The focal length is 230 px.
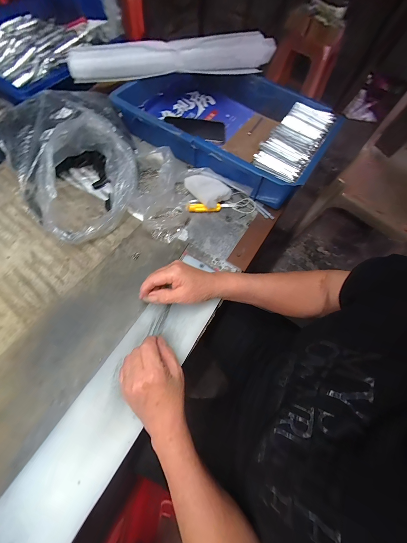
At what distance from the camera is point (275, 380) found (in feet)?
1.003

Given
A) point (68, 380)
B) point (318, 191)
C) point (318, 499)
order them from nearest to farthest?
point (318, 499), point (68, 380), point (318, 191)

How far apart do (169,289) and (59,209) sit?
0.280m

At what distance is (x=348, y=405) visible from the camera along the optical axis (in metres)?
0.205

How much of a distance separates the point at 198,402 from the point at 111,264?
297mm

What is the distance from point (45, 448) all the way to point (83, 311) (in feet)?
0.568

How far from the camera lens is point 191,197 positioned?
467 mm

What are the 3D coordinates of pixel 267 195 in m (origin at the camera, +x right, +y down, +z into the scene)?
(0.130, -0.154, 0.470)

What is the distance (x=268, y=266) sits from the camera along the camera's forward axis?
112.2cm

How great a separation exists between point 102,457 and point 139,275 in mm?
245

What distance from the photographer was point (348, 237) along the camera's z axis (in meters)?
1.132

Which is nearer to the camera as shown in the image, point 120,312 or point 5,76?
point 120,312

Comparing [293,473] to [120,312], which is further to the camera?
[120,312]

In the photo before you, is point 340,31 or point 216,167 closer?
point 216,167

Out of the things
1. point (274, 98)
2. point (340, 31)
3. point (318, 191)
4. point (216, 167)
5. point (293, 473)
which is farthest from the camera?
point (318, 191)

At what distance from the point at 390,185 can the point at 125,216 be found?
0.940 metres

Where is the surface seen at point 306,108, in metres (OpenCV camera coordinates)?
(0.223, -0.351, 0.499)

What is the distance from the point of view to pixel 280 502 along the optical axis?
8.18 inches

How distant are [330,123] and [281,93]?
0.433 ft

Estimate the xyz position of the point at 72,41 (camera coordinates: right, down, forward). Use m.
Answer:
(-0.293, -0.514, 0.517)

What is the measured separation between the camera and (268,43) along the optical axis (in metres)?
0.490

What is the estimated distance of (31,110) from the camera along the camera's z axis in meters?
0.431

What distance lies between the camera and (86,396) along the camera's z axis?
31.3 centimetres
